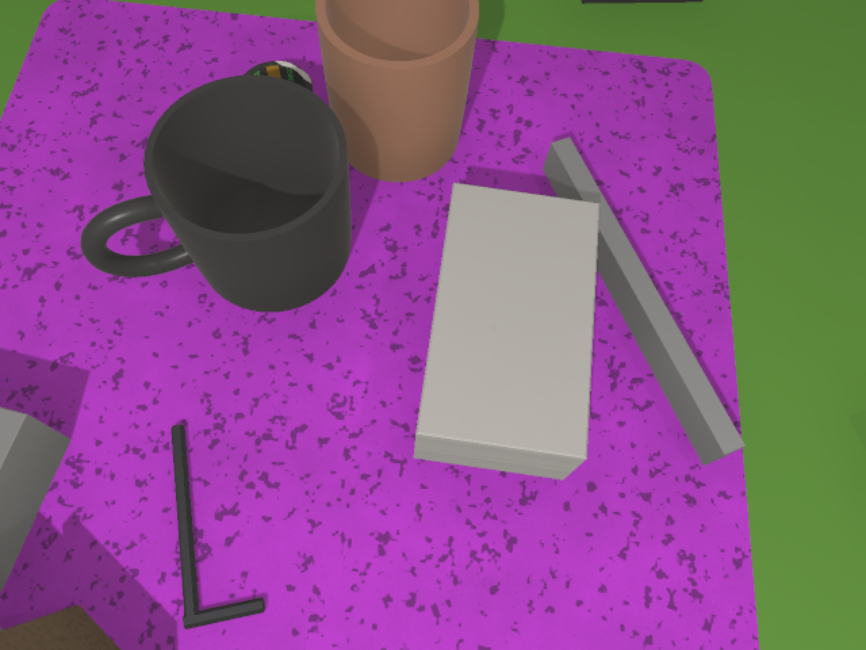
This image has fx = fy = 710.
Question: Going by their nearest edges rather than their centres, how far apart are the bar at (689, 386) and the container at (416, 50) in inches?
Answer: 1.8

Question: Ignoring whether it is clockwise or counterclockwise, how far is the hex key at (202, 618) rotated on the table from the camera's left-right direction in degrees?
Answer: 78

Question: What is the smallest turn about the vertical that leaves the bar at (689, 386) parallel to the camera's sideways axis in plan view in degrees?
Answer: 68

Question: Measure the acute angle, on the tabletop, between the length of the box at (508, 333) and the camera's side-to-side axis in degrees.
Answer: 82

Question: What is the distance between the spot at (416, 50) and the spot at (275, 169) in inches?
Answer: 3.8

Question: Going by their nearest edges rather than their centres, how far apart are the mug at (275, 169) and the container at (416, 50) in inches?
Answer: 0.7

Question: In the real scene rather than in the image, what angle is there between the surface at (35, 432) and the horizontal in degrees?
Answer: 90

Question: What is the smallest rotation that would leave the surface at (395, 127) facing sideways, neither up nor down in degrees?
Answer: 1

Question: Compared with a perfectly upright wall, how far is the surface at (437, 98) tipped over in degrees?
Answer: 1

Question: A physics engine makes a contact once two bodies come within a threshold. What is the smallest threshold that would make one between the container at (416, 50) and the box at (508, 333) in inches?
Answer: 1.3

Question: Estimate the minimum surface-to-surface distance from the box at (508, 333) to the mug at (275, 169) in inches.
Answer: 1.7

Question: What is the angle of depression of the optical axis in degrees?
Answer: 67

